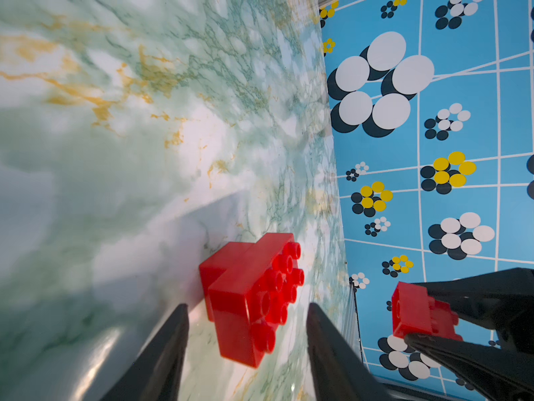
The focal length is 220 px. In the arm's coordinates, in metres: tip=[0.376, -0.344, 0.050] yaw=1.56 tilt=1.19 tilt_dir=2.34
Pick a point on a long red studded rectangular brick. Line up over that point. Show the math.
Long red studded rectangular brick: at (245, 294)
Where the gripper would land: (243, 314)
Offset right in the image: about -0.006 m
Offset up in the image: about 0.009 m
Image right, in the arm's axes = (cos(yaw), sin(yaw)) = (cos(1.56), sin(1.56)) = (0.011, 1.000)
Image up, in the arm's axes = (-sin(yaw), cos(yaw)) = (-1.000, 0.011)
Move = offset right * image right + offset up * image up = -0.006 * (0.011, 1.000) + 0.009 * (-1.000, 0.011) = (-0.009, -0.006) m
New position = tip + move = (0.376, -0.344) + (-0.009, -0.006) = (0.367, -0.350) m
Length of the move = sqrt((-0.009)^2 + (-0.006)^2) = 0.011 m
Lined up to begin with (within 0.02 m)? 0.011 < 0.02, so yes
